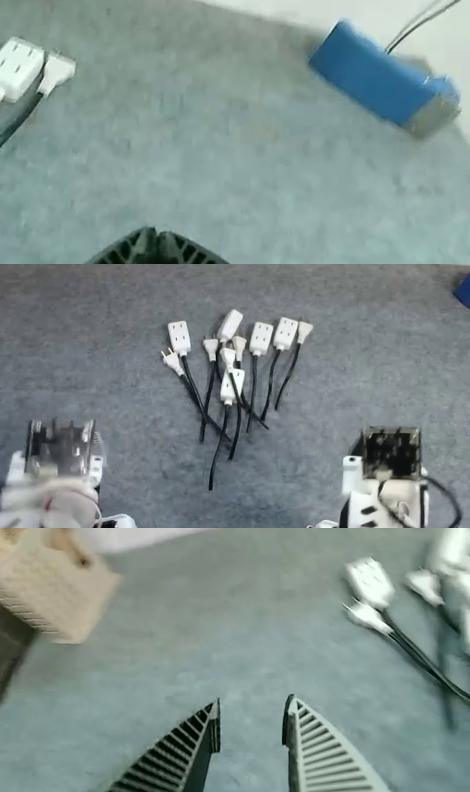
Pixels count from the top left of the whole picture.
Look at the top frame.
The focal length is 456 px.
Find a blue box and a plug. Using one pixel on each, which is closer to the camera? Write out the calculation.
Blue box: at (382, 84), depth ≈ 48.0 cm
Plug: at (56, 65), depth ≈ 36.7 cm
Comparison: 36.7 < 48.0
Closer to the camera: plug
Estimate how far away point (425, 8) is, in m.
0.57
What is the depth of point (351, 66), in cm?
47.9
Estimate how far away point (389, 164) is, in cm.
44.5
